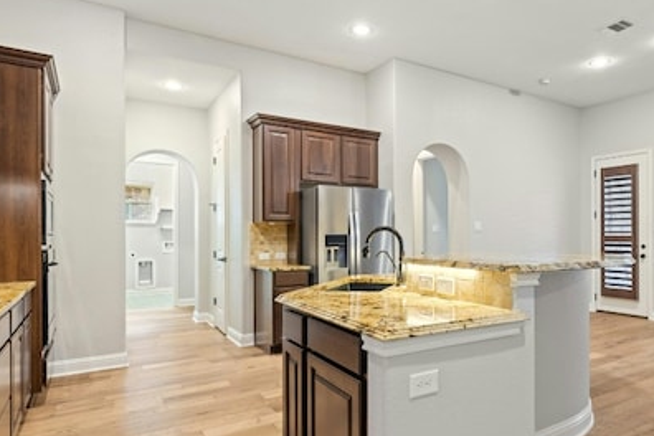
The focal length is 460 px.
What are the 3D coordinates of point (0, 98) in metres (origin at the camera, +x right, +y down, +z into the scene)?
(-2.00, -0.73, 3.39)

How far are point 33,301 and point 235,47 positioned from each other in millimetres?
3106

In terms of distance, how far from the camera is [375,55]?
5.23 m

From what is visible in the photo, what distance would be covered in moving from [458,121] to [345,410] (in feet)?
15.6

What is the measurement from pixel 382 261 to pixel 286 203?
1.17 m

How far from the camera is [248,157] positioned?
5.27m

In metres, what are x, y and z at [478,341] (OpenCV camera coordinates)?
(0.55, 0.45, 1.59)

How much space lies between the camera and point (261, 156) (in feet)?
16.2

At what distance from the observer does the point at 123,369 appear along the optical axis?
14.2 ft

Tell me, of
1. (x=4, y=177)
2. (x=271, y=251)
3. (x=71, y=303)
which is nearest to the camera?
(x=4, y=177)

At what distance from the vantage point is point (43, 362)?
139 inches

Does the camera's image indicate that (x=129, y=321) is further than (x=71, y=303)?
Yes

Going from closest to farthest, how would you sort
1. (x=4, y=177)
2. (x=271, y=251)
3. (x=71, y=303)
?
(x=4, y=177) < (x=71, y=303) < (x=271, y=251)

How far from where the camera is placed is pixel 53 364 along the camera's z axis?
13.7ft

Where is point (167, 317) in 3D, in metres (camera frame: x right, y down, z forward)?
(-2.24, 1.47, 7.13)

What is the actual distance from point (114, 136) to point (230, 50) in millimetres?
1506

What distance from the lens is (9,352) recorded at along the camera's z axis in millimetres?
2537

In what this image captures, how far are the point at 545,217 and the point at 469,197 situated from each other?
1549 mm

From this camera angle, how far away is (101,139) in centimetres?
442

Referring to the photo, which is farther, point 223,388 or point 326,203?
point 326,203

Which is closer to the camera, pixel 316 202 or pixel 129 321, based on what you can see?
pixel 316 202

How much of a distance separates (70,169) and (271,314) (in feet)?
6.87

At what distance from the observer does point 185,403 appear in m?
3.38
